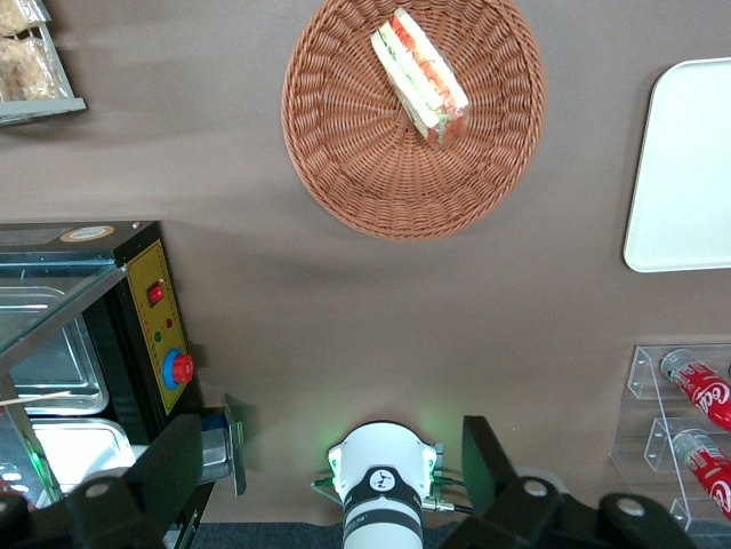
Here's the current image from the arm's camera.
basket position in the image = <344, 172>
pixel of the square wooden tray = can't see any square wooden tray
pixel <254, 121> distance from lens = 55cm
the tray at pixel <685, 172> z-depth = 56cm
